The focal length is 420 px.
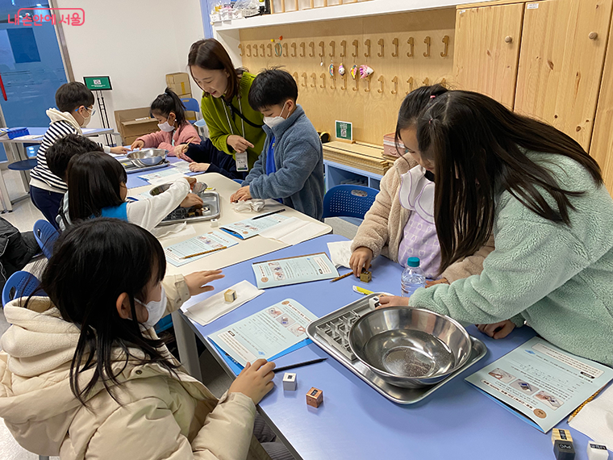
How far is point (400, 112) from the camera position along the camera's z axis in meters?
1.37

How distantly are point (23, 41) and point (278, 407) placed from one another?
6356 millimetres

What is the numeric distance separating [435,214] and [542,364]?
0.42 m

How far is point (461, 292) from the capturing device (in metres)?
0.97

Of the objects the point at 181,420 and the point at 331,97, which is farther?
the point at 331,97

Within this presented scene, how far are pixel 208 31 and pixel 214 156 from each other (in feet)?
10.7

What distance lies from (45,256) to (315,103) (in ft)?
11.5

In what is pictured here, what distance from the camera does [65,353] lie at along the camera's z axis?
80 cm

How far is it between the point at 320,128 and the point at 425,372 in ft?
12.6

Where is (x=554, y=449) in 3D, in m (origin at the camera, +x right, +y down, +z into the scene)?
(0.45, 0.40, 0.77)

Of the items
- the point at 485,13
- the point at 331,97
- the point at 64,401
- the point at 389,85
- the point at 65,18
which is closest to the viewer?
the point at 64,401

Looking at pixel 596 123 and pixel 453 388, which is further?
pixel 596 123

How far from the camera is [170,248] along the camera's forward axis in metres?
1.75

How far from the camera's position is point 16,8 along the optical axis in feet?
17.2

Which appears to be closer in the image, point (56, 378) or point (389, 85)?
point (56, 378)

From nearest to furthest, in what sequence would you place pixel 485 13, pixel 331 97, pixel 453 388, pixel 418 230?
pixel 453 388, pixel 418 230, pixel 485 13, pixel 331 97

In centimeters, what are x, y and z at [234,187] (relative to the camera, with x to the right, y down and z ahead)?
(-43, -25, 253)

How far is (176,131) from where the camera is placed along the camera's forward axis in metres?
3.62

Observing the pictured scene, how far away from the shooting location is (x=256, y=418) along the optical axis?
127cm

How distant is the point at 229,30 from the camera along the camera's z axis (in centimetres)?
518

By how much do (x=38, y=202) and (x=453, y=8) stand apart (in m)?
3.05

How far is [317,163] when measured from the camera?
213cm

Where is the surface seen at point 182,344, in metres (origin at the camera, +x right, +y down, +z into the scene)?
(-0.42, 0.39, 1.43)
